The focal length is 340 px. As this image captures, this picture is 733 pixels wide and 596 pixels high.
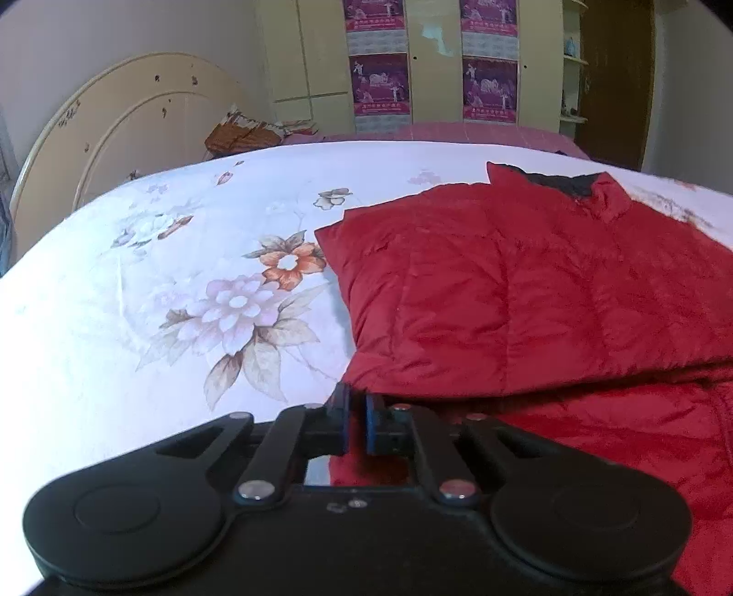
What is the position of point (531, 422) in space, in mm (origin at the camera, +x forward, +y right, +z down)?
(126, 72, 47)

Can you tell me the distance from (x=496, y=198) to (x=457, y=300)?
148 mm

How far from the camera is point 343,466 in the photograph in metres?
0.122

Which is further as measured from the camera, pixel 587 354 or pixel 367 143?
pixel 367 143

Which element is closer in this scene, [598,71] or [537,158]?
[537,158]

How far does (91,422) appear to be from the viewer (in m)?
0.153

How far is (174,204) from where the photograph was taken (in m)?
0.393

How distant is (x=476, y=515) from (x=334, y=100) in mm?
2417

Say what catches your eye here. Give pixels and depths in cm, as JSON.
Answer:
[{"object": "flowered white bedsheet", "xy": [159, 321], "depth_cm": 21.9}, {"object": "red quilted jacket", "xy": [527, 283], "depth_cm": 15.7}, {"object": "cream curved headboard", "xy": [113, 136], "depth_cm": 82.6}, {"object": "dark-lined collar", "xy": [559, 183], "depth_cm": 32.5}]

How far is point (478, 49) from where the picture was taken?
1601mm

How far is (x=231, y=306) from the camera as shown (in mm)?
224

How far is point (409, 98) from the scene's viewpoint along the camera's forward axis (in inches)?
75.19

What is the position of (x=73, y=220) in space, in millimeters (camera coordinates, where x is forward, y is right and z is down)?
(454, -533, -171)

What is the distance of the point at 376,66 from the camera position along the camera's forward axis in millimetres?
1790

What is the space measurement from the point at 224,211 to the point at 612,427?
393 mm

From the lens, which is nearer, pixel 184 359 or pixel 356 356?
pixel 356 356

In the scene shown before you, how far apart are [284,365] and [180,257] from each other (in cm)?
18.2

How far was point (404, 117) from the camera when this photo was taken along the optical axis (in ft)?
6.549
